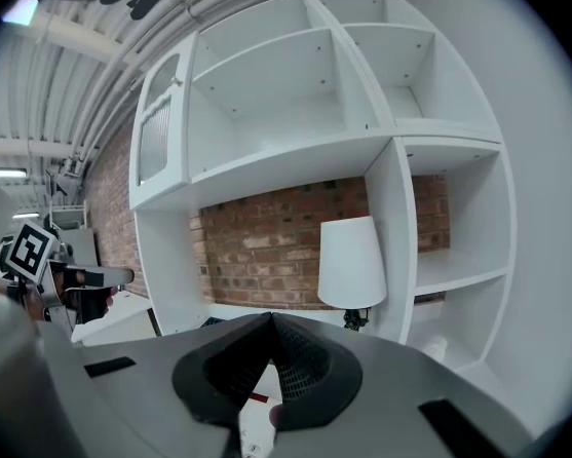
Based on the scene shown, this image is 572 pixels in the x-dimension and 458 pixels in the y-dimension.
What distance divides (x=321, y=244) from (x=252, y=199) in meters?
0.372

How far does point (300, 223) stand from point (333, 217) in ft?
0.387

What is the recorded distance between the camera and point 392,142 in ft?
0.706

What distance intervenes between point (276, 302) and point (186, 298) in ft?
1.265

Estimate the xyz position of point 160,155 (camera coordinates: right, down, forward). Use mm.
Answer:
(-329, -204, 323)

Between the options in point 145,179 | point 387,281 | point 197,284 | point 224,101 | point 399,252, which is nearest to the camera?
point 399,252

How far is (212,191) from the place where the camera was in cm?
40.2

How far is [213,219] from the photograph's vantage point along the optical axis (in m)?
0.662

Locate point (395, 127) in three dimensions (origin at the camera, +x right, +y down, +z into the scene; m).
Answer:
(0.181, -0.168, 0.206)

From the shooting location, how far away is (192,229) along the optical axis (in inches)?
27.65

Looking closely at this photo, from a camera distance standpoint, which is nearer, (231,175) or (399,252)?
(399,252)

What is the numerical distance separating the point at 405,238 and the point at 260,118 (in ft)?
1.904

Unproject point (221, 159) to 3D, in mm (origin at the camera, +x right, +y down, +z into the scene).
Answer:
(-195, -215, 434)

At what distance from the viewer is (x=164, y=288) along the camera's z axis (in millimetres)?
450

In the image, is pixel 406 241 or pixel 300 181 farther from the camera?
pixel 300 181

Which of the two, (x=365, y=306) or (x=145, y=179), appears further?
(x=145, y=179)

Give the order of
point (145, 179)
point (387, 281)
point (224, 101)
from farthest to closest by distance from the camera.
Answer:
point (224, 101)
point (145, 179)
point (387, 281)

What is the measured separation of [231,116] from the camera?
0.494 meters

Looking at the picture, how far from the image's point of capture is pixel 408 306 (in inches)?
8.33

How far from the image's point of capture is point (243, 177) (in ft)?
1.114

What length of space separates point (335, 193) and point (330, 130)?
207mm

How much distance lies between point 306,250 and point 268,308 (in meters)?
0.305

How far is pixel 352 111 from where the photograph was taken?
32.1 cm
